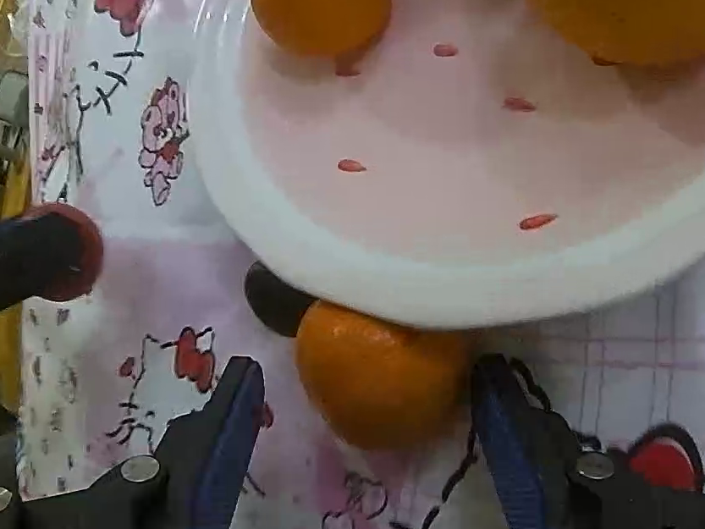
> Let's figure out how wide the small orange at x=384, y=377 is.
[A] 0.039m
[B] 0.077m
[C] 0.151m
[A] 0.039m
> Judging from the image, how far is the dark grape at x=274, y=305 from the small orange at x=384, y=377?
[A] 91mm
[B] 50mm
[B] 50mm
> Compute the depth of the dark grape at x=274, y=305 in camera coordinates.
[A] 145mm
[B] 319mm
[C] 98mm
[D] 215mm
[A] 145mm
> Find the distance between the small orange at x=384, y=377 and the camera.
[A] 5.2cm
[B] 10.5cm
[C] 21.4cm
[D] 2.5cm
[B] 10.5cm
